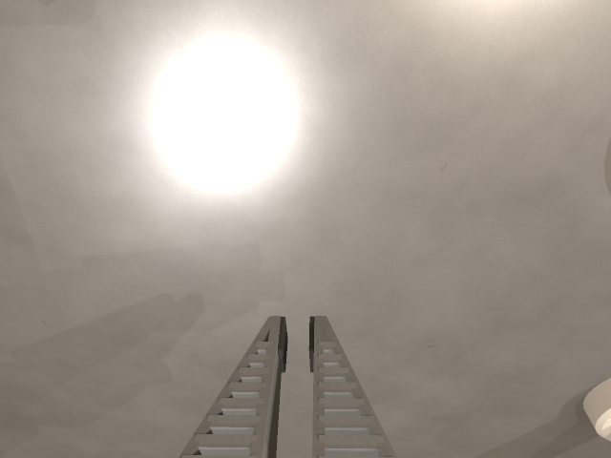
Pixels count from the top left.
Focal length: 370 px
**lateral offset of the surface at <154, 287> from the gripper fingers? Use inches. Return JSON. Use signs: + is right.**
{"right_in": -3.7}

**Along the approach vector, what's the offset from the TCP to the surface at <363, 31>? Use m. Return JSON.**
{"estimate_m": 0.064}

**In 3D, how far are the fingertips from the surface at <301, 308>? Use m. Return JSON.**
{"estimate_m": 0.094}

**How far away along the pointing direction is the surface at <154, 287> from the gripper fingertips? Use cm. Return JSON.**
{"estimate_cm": 6.7}

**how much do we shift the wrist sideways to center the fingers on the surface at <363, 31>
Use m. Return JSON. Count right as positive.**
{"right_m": 0.023}

